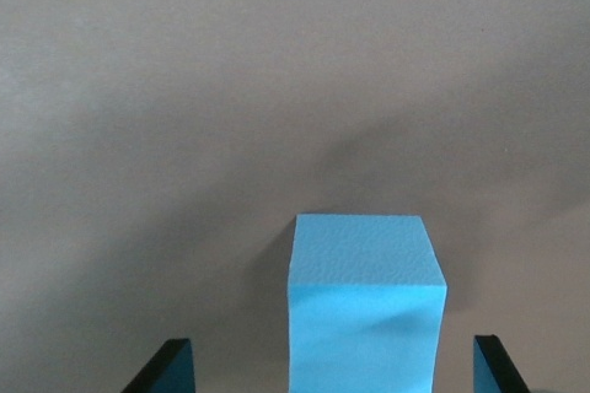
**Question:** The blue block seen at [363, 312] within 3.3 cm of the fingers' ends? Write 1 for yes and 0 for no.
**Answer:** 1

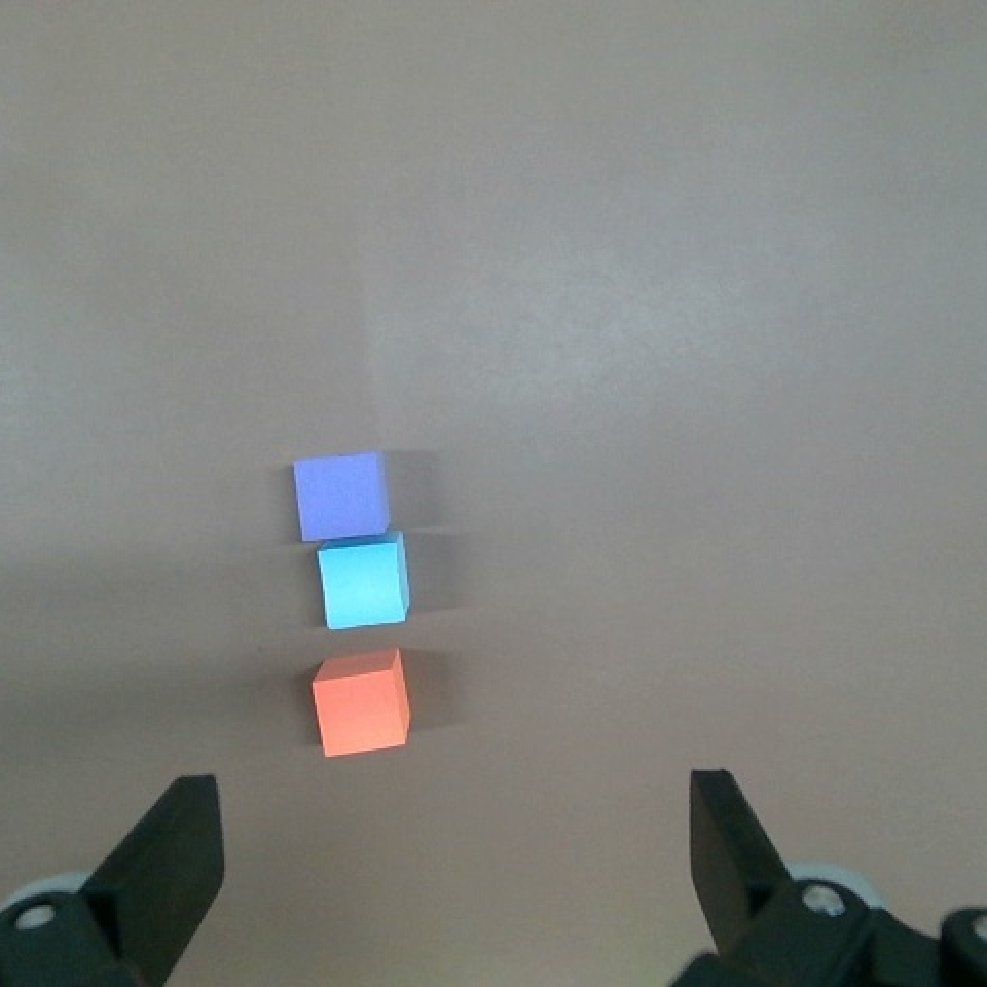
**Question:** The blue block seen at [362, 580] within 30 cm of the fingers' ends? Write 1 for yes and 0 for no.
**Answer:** 0

